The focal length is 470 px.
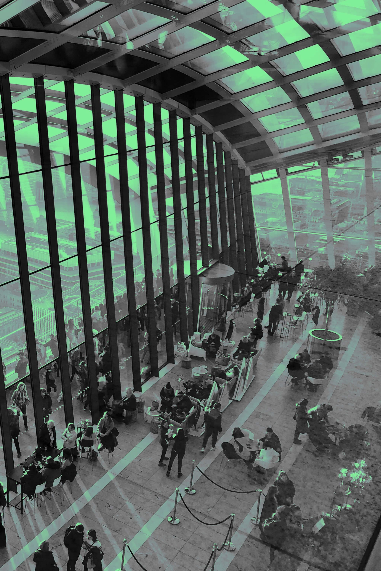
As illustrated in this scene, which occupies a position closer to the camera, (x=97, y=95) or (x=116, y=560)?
(x=116, y=560)

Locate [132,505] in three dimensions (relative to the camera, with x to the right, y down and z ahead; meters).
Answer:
(-0.81, 3.10, 6.59)

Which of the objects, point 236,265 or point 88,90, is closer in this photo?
point 236,265

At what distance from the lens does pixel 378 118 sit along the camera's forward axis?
693 centimetres

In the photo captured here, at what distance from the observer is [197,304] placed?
304 inches

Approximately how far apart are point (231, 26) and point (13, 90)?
4889 mm

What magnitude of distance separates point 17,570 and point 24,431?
404 cm

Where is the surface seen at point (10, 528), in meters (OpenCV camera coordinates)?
(-2.57, 3.48, 6.70)

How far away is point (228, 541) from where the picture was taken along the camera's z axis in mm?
5996

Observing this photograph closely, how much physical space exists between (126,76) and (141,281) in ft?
12.1

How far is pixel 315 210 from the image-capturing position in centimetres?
730

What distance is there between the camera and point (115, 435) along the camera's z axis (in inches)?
286

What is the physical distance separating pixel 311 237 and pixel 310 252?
247 mm

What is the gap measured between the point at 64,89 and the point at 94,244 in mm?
3452

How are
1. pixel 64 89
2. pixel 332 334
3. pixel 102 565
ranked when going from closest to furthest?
pixel 102 565 → pixel 332 334 → pixel 64 89

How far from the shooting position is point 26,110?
968 centimetres

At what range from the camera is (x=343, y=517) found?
20.7 feet

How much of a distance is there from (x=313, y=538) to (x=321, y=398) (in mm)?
1859

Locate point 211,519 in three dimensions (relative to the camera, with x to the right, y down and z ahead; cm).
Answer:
(28, 312, 625)

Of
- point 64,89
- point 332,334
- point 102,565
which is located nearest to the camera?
point 102,565

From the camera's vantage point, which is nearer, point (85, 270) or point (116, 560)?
point (116, 560)

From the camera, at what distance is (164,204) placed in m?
8.22

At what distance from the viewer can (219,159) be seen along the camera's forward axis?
298 inches
